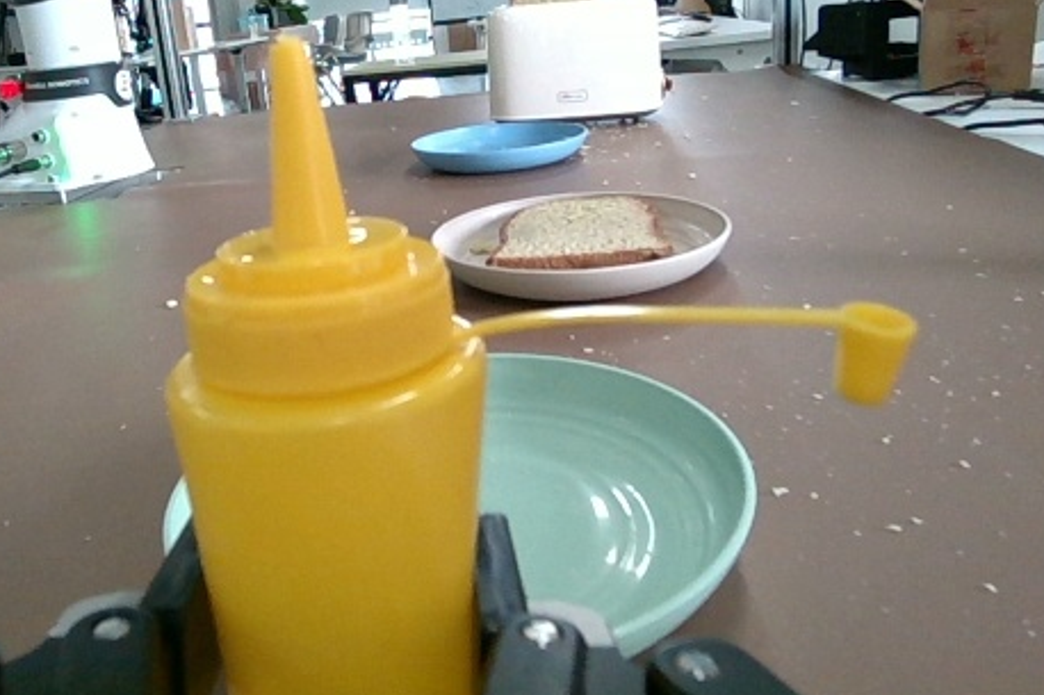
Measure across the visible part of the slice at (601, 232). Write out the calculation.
True size ~ 10.9 cm
Opposite edges: (500, 232), (662, 232)
Size in the image = 662 - 500 = 162 px
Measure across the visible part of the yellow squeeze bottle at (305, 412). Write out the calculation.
True size ~ 4.2 cm
Opposite edges: (169, 412), (482, 412)
Size in the image = 482 - 169 = 313 px
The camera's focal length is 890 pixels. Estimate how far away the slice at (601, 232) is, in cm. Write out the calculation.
Distance = focal length * true size / size in the image = 890 * 10.9 / 162 = 59.9 cm
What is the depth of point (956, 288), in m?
0.490
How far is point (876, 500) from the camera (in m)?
0.308
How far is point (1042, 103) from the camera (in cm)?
102.3
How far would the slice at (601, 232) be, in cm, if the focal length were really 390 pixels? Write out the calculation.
Distance = focal length * true size / size in the image = 390 * 10.9 / 162 = 26.2 cm
